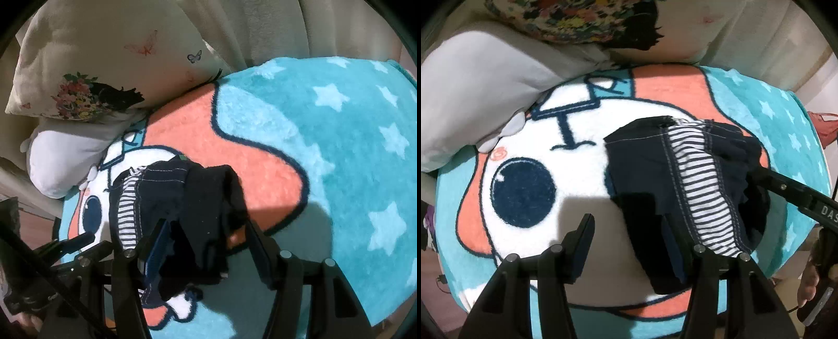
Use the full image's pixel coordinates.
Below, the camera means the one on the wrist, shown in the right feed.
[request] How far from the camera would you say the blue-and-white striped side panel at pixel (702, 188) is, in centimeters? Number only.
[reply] 12.7
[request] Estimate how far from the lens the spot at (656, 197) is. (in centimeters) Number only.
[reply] 13.4
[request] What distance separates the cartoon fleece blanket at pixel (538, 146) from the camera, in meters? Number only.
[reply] 0.178
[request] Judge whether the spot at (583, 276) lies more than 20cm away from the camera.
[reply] no
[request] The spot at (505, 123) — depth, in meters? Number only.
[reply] 0.171
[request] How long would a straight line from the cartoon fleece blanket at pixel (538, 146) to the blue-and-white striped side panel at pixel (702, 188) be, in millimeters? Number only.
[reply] 190
